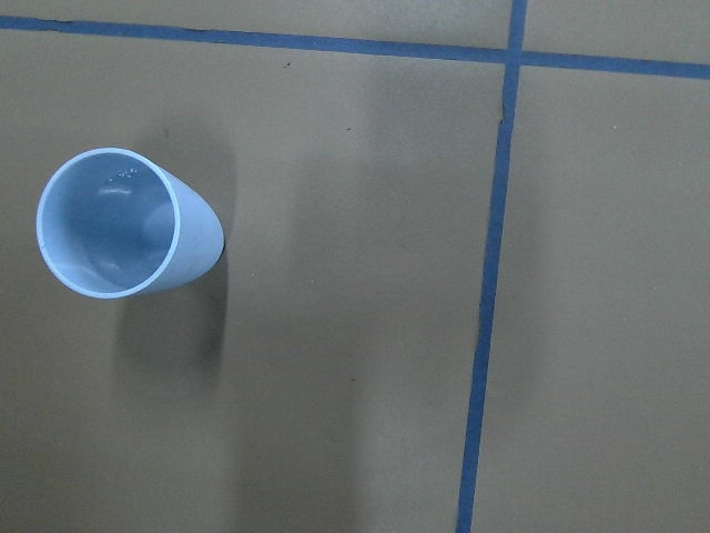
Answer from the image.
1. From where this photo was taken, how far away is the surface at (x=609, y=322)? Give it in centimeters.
34.5 cm
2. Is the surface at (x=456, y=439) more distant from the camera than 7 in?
yes
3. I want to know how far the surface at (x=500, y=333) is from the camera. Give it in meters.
0.350 m
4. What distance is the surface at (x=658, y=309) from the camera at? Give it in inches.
13.5 in
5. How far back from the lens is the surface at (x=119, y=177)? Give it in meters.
0.302 m
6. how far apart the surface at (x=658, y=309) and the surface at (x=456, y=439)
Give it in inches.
6.3 in
